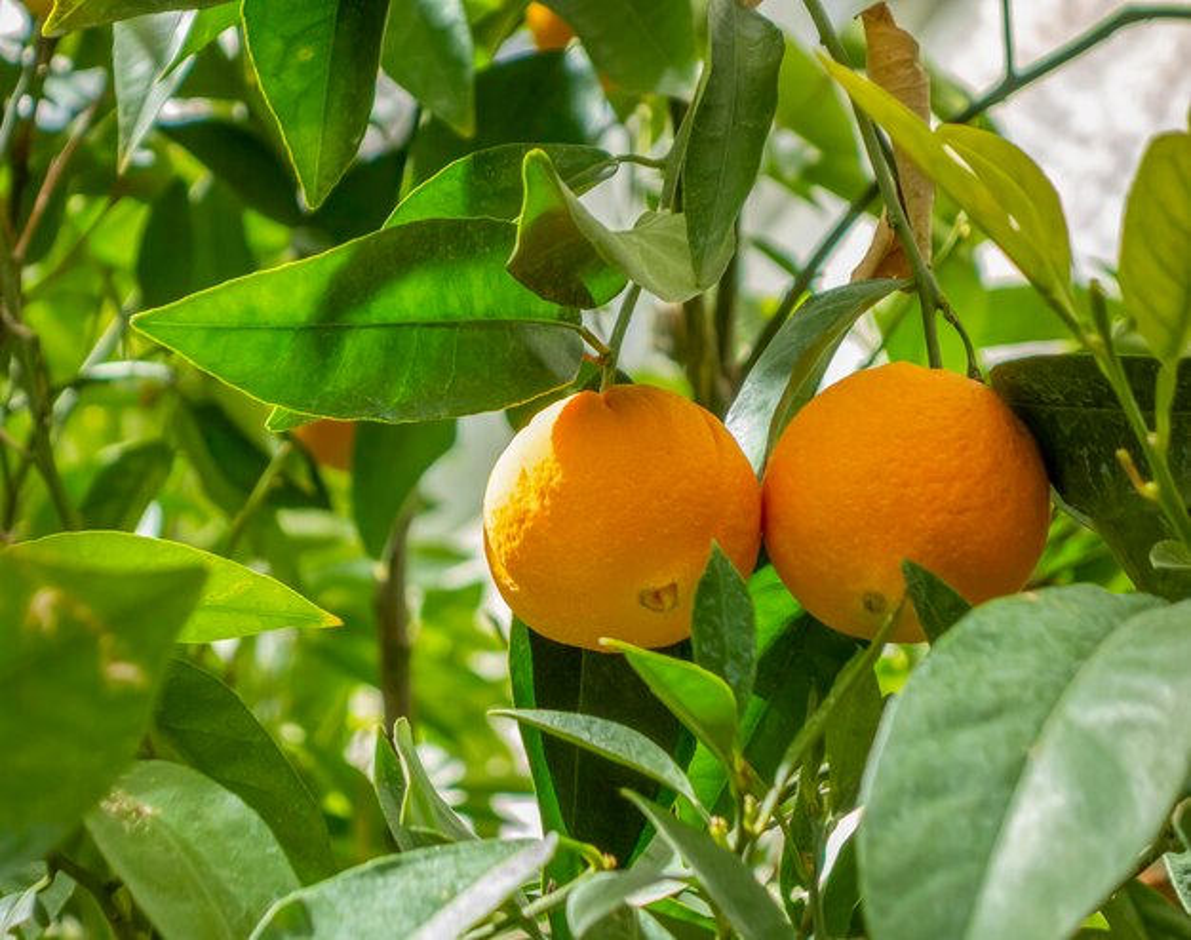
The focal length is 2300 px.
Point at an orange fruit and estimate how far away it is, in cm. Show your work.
Pixel: (904, 495)
Opposite edges: (767, 537), (1037, 457)
Span in the image = √((1037 − 767)² + (537 − 457)²) = 282 px
Physical span ≈ 6.9 cm
Depth = focal length × physical span ÷ span in the image = 2300 × 6.9 ÷ 282 = 56.3 cm
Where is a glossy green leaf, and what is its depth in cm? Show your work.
Pixel: (381, 326)
Opposite edges: (145, 333), (575, 322)
Span in the image = √((575 − 145)² + (333 − 322)²) = 430 px
Physical span ≈ 10.9 cm
Depth = focal length × physical span ÷ span in the image = 2300 × 10.9 ÷ 430 = 58.3 cm
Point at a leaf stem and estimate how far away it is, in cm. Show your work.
Pixel: (822, 718)
Opposite edges: (756, 830), (904, 598)
Span in the image = √((904 − 756)² + (830 − 598)²) = 275 px
Physical span ≈ 6.0 cm
Depth = focal length × physical span ÷ span in the image = 2300 × 6.0 ÷ 275 = 50.2 cm
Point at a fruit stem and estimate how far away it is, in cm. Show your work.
Pixel: (619, 335)
Opposite edges: (602, 391), (634, 284)
Span in the image = √((634 − 602)² + (391 − 284)²) = 112 px
Physical span ≈ 3.0 cm
Depth = focal length × physical span ÷ span in the image = 2300 × 3.0 ÷ 112 = 61.6 cm
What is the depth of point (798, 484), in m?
0.570
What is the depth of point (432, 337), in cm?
59.0
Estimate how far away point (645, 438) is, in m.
0.576
